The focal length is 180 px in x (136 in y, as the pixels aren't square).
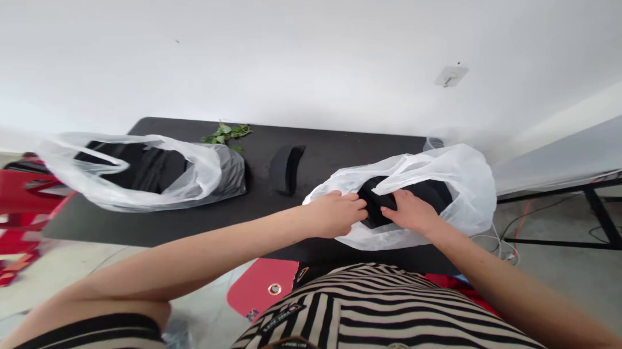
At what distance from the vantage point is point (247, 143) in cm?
72.1

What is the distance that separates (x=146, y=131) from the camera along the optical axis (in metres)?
0.795

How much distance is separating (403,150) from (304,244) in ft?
1.691

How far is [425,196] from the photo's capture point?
0.414 metres

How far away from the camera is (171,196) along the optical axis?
1.607 ft

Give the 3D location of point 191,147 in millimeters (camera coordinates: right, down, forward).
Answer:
(-290, -87, 503)

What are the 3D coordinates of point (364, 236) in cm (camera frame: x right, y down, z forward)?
(11.1, 17.1, 36.6)

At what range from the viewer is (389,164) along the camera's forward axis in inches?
16.37

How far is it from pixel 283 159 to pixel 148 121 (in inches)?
23.21

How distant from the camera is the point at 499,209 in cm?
121.5

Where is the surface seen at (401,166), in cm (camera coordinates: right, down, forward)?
(20.6, -2.4, 39.2)

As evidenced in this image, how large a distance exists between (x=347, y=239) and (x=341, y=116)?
1.714 ft

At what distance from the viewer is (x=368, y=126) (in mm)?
632

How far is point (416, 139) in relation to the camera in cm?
62.9

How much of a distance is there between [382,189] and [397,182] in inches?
1.60

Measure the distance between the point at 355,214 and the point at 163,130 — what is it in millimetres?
848

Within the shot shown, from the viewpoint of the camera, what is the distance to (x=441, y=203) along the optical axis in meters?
0.391

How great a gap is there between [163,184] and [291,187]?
0.341 m
